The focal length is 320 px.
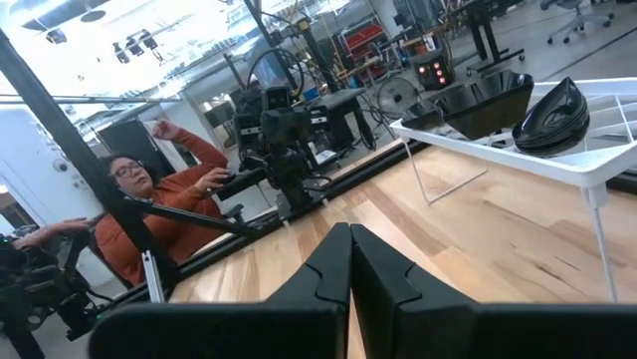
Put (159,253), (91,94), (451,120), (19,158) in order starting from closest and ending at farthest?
(451,120) < (159,253) < (19,158) < (91,94)

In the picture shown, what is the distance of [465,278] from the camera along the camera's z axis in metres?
0.362

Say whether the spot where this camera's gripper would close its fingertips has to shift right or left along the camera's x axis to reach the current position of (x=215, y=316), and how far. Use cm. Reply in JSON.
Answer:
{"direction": "left", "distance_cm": 2.2}

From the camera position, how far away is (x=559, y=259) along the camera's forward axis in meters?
0.328

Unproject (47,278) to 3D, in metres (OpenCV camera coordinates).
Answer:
(-0.613, 0.218, 0.721)

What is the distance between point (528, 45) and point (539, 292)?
5.394 m

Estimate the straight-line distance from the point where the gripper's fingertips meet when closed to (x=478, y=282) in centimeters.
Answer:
30.3

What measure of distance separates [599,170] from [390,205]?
0.407 metres

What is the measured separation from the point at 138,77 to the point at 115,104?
17.91 inches

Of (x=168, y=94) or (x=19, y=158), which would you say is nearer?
(x=19, y=158)

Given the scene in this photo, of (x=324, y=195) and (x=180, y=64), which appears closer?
(x=324, y=195)

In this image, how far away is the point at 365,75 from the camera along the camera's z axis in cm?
451.7

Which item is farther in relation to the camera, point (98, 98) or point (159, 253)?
point (98, 98)

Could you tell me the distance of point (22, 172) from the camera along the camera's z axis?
335.2 centimetres

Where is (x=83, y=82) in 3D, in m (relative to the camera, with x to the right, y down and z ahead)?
(-2.940, -1.238, 3.987)

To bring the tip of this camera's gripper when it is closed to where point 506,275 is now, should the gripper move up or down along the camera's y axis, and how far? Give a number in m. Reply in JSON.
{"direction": "down", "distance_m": 0.081}

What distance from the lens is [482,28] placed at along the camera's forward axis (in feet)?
15.016

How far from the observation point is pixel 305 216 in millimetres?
736

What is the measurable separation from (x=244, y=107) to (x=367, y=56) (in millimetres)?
4272

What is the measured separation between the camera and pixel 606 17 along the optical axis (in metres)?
4.020

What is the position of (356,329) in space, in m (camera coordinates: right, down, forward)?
(0.043, 0.170, 0.371)

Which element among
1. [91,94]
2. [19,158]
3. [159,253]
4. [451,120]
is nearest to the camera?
[451,120]

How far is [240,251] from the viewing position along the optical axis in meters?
0.734

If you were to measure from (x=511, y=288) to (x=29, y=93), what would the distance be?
0.818m

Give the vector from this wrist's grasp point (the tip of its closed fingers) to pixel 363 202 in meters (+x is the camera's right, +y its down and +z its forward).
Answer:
(0.081, 0.025, 0.553)

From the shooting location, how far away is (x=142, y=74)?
163.77 inches

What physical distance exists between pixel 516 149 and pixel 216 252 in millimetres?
674
